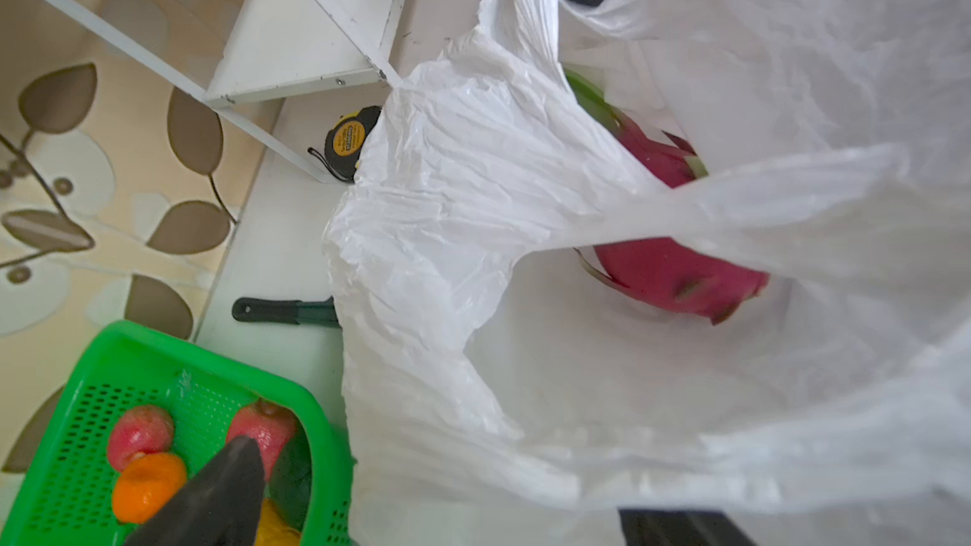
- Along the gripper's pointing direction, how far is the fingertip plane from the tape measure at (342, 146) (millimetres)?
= 390
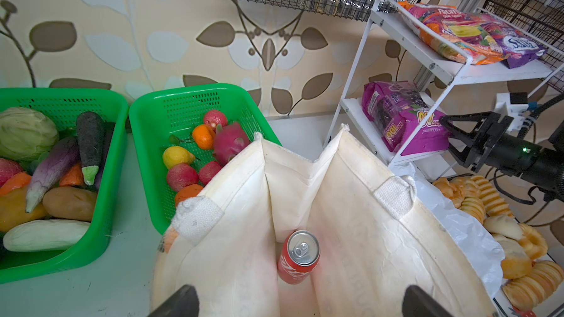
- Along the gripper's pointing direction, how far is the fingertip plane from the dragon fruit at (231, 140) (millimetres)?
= 385
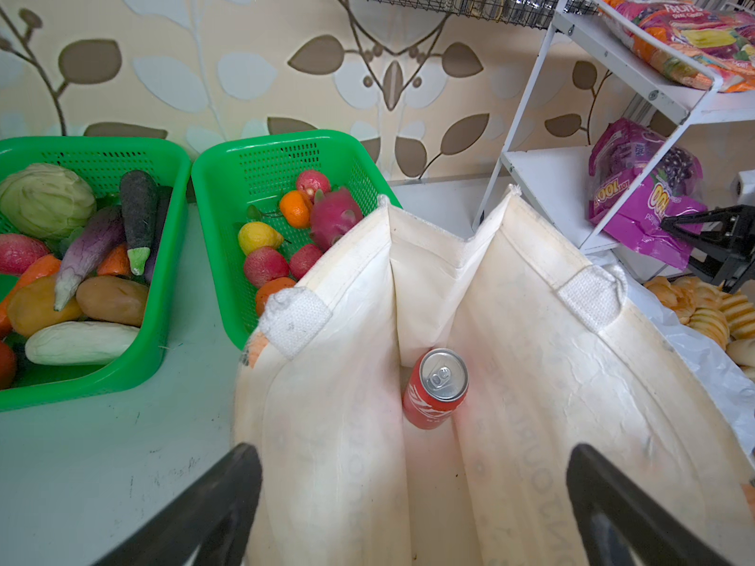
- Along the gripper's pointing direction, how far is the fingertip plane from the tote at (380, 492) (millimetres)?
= 132
